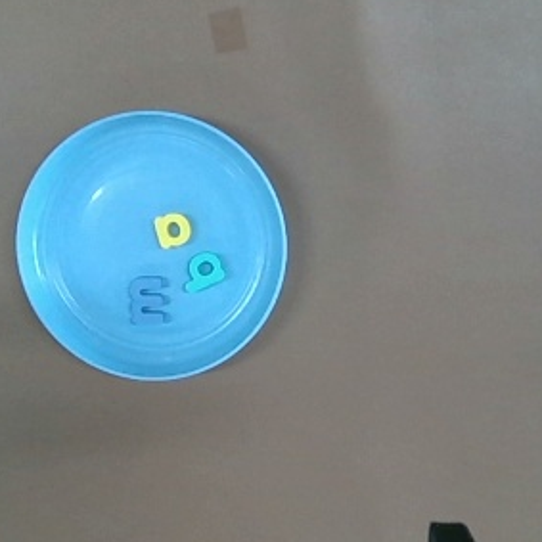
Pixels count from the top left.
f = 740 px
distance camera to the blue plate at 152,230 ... 55.9 centimetres
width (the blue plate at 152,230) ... 19.8 centimetres
